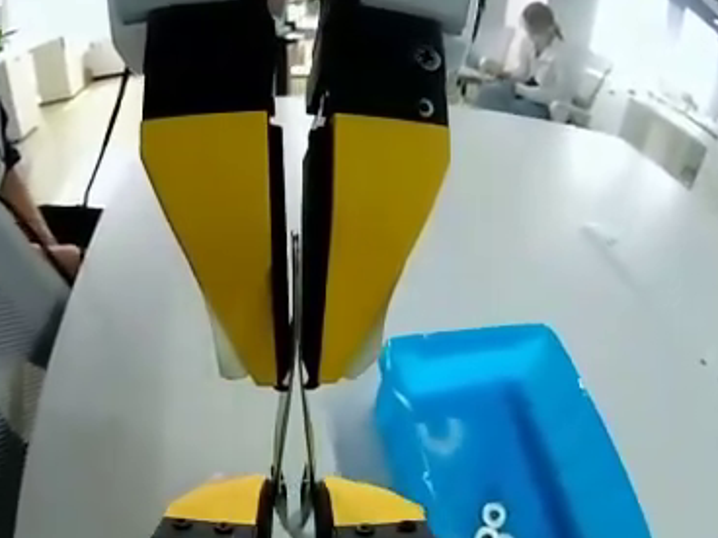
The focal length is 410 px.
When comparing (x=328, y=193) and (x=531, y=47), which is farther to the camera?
(x=531, y=47)

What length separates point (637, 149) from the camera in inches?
36.68

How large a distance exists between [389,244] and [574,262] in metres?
0.42

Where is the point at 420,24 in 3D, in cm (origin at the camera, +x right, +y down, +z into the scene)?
(1.3, -4.5, 6.6)

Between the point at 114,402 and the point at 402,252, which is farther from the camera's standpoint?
the point at 114,402

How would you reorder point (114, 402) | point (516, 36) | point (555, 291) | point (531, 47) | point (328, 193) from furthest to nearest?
point (516, 36)
point (531, 47)
point (555, 291)
point (114, 402)
point (328, 193)

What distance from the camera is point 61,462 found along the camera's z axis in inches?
6.87

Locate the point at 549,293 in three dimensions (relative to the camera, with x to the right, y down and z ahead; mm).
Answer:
(182, 21, 363)

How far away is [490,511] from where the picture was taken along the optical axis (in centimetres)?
19.6

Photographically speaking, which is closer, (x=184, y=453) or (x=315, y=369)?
(x=315, y=369)

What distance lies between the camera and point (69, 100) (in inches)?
115.79

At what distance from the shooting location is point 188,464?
0.20 m

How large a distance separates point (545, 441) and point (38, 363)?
366mm

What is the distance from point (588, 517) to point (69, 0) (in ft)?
15.69

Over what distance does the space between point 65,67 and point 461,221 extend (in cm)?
398.6

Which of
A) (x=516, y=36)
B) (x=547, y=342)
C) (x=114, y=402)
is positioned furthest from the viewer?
(x=516, y=36)

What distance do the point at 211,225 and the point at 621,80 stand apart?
3477mm

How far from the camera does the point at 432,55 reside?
0.07 m

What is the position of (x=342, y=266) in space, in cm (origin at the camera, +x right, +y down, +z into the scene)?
(-0.3, 0.0, 6.7)

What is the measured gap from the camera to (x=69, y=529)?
146 mm

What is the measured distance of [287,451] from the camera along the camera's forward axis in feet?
0.70

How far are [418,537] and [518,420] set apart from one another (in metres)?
0.20

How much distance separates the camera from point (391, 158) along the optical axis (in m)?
0.07
